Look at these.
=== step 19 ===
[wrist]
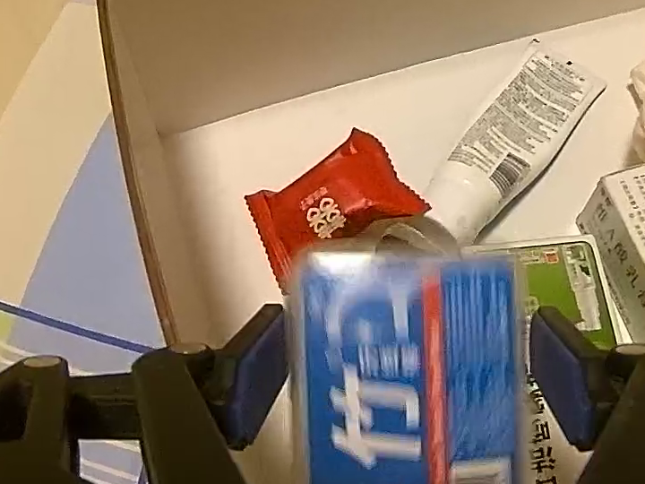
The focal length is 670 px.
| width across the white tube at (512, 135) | 39 mm. |
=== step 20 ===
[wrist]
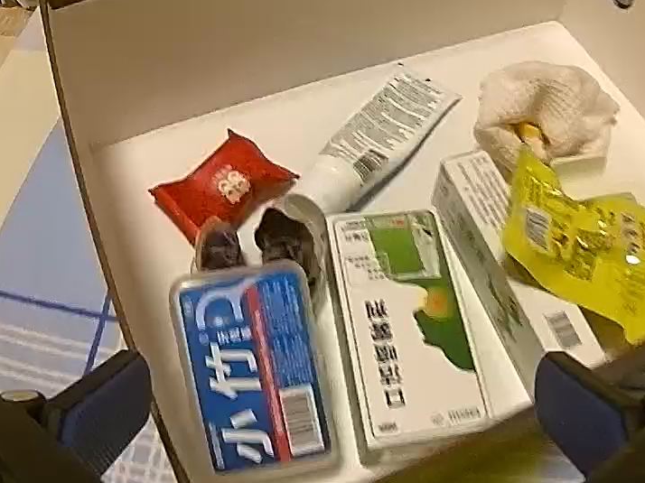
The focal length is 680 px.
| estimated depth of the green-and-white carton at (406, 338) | 285 mm. |
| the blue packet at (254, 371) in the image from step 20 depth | 254 mm. |
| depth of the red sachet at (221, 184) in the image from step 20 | 333 mm. |
